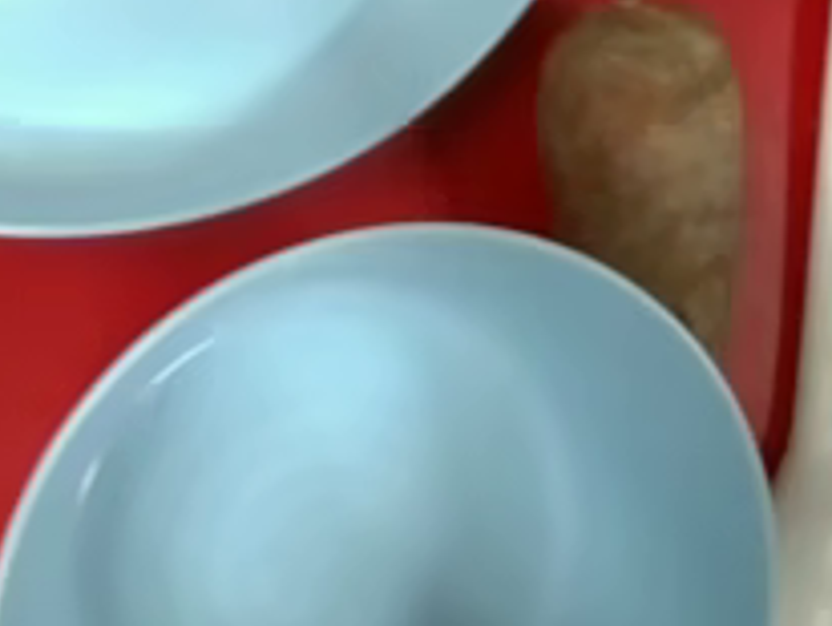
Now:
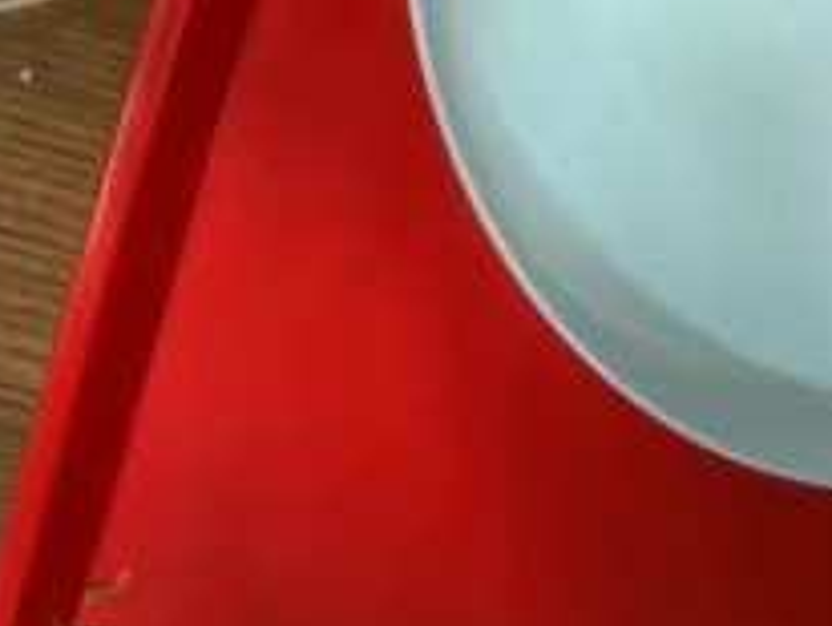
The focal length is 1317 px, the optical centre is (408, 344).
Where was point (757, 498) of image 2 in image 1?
[72, 275]
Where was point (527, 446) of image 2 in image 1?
out of view
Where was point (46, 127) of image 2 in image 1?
out of view
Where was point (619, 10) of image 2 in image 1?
out of view
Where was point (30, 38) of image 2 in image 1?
out of view
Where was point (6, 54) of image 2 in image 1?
out of view
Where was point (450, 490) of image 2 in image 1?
out of view
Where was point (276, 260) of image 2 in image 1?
out of view
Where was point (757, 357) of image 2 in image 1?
out of view
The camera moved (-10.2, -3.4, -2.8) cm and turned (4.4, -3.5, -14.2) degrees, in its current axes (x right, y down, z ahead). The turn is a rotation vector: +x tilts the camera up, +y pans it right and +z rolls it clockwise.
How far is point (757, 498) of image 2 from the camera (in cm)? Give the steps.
In image 1: (72, 275)
Lens distortion: small
Corrected for the turn = (72, 275) rotated by (-4.4, 3.5, 14.2) degrees = (171, 306)
Shift in x = 171 − 757 = -586 px
Pixels from centre = 171 − 408 = -237 px
Depth = (focal length × move right − pixels from centre × move ahead) / shift = (1317 × (-10.2) − (-237) × (-2.8)) / (-586) = (-13433.4 − 663.6) / (-586) = -14097 / (-586) = 24.1 cm
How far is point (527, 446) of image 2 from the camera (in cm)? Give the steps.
In image 1: out of view, so can't triangulate
Depth ≈ 22.8 cm
